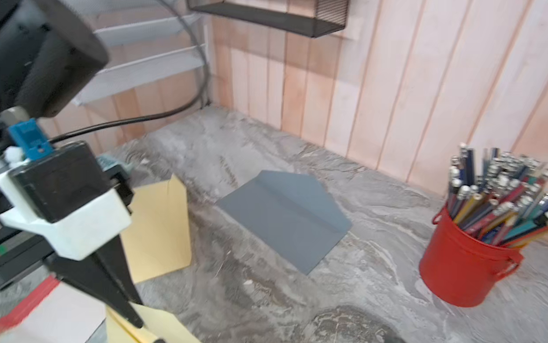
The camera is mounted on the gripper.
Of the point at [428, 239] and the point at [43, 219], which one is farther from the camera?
the point at [428, 239]
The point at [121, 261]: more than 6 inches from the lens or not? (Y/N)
Y
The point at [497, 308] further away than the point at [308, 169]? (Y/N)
N
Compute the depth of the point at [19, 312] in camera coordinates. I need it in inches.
15.3 inches
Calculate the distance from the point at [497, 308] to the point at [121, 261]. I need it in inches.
18.8 inches
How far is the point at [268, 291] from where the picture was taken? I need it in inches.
16.4 inches
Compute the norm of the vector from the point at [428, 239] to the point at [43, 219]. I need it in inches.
20.6 inches
